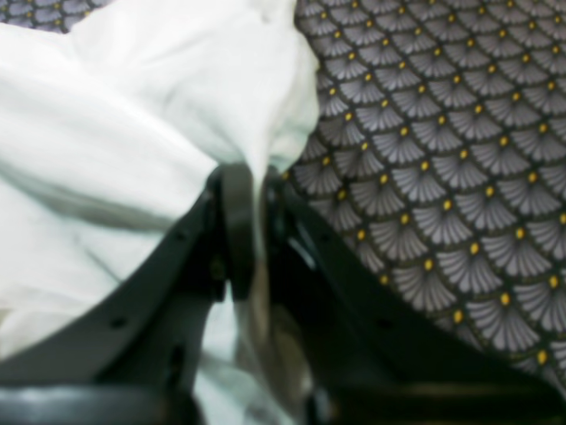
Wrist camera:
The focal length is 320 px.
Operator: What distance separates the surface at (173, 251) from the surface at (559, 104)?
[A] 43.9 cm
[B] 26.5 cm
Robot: [B] 26.5 cm
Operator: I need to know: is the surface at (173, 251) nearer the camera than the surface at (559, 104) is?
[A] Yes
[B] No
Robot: [A] Yes
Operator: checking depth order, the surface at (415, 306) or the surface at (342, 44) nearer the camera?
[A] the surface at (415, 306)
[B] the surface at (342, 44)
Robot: [A] the surface at (415, 306)
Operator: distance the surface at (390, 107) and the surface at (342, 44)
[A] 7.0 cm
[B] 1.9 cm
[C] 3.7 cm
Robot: [A] 7.0 cm
